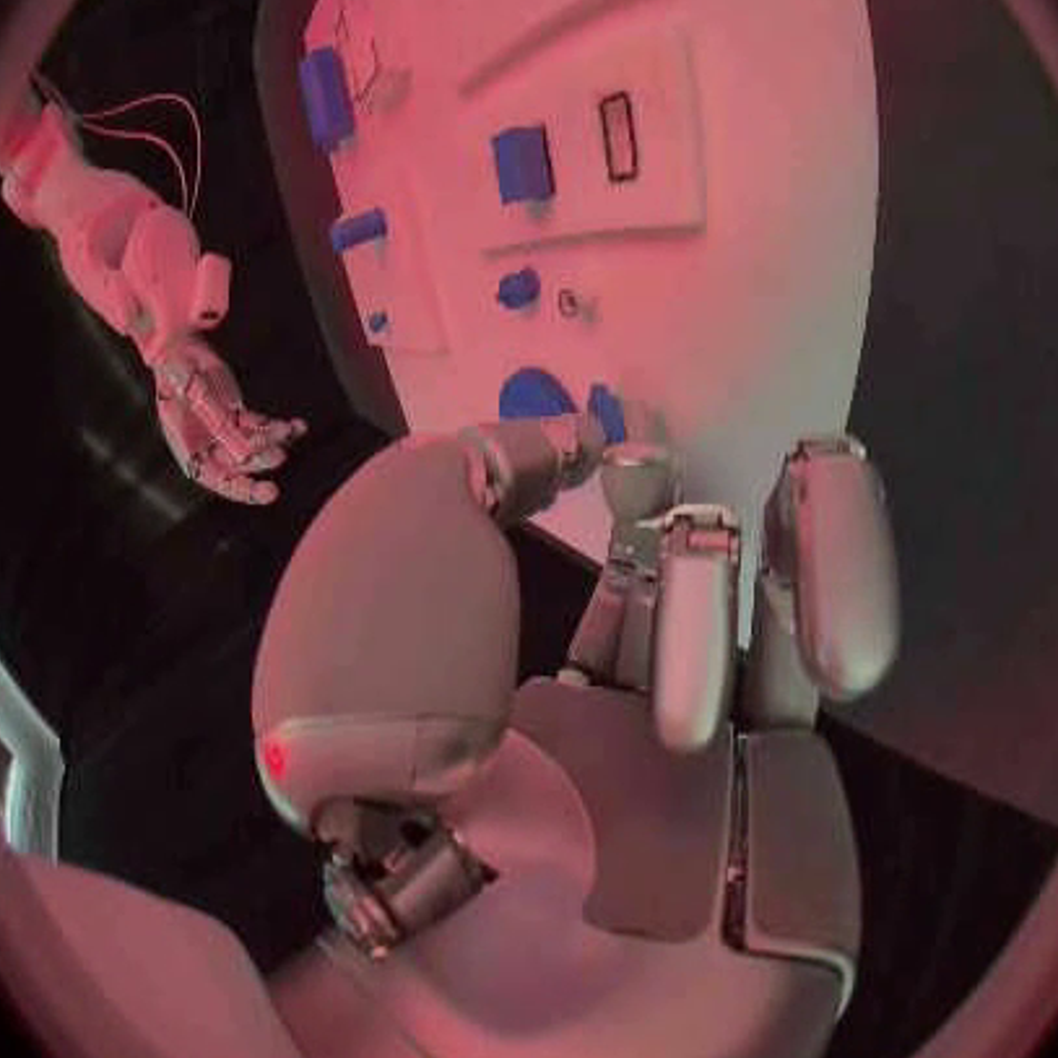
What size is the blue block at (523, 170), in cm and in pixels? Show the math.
Actual size ~ 2.3 cm
Edges: (517, 127), (528, 199)
Apparent size = sqrt((528 - 517)**2 + (199 - 127)**2) = 73 px
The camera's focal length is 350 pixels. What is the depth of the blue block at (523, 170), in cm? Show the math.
Distance from the camera = focal length * actual size / apparent size = 350 * 2.3 / 73 = 11.0 cm
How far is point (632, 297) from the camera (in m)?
0.13
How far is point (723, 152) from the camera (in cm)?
8.2
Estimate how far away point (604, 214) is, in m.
0.11
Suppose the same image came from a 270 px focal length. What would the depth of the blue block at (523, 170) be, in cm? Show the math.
Distance from the camera = focal length * actual size / apparent size = 270 * 2.3 / 73 = 8.5 cm
